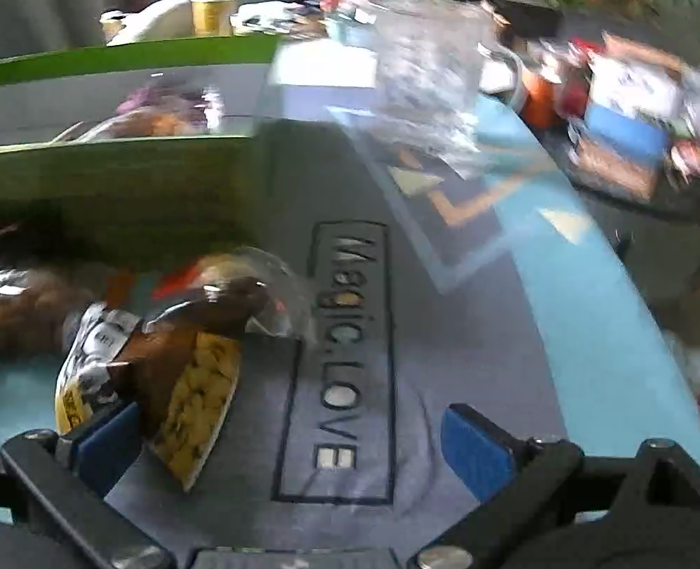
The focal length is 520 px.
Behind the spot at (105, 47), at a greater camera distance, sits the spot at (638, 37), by 192.3cm.
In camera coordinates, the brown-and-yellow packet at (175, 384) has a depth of 15.5cm.
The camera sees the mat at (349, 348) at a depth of 20.4cm.
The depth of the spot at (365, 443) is 16.9cm.
